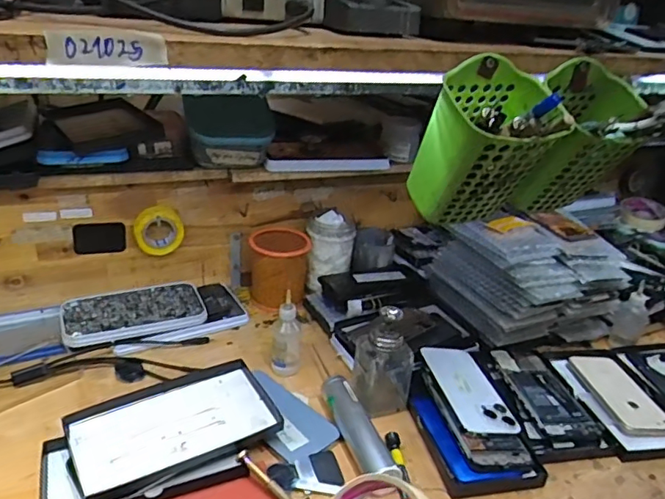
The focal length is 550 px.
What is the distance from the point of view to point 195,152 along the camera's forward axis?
697 millimetres

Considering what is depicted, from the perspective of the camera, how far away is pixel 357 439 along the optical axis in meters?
0.56

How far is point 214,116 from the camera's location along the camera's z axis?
709 mm

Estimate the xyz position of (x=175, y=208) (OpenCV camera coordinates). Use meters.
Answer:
(-0.220, -0.057, 0.769)

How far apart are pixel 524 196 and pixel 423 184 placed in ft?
0.44

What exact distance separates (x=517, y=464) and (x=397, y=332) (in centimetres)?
17.8

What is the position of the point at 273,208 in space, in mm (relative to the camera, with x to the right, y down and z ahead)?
(-90, -62, 832)

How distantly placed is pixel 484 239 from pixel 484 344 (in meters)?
0.15

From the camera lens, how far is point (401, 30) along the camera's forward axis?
20.62 inches

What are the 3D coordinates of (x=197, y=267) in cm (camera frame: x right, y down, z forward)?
(-20.2, 2.7, 81.8)

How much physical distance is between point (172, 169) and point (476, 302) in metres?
0.45

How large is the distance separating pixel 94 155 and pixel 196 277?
0.26m

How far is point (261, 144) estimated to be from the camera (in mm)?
702

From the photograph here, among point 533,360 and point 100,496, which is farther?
point 533,360

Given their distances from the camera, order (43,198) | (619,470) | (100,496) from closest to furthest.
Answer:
(100,496) < (619,470) < (43,198)

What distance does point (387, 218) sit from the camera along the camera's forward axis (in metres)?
0.94

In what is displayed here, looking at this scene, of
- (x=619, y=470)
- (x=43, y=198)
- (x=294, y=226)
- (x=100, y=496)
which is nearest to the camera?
(x=100, y=496)

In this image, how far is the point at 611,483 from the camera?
56.0 cm

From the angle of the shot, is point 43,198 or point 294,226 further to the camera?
point 294,226

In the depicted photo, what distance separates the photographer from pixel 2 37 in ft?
1.04

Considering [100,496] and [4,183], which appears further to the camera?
[4,183]

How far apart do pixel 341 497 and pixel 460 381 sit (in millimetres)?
304

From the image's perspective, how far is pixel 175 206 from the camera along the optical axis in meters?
0.77
